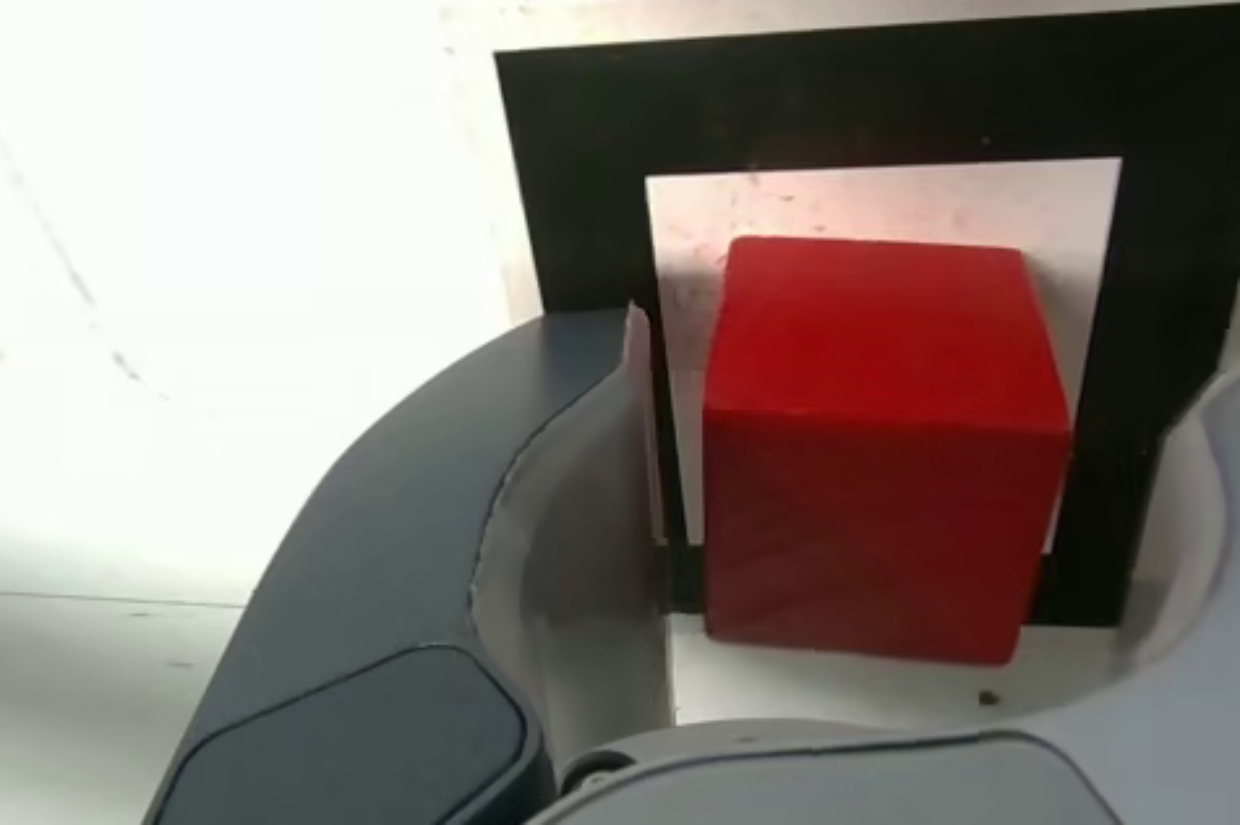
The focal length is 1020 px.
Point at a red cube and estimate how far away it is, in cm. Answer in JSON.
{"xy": [886, 405], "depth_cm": 10.9}
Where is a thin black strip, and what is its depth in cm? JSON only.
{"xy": [1181, 92], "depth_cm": 12.3}
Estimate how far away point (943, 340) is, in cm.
11.9
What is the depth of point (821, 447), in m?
0.11
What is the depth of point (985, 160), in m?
0.13
